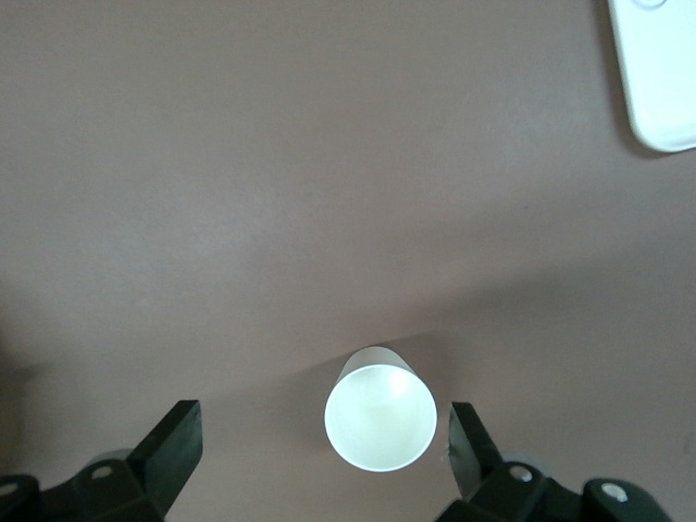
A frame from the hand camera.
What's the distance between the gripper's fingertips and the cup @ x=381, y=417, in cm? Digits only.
21.3
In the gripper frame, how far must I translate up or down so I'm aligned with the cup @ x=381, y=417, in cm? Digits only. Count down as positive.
8.5
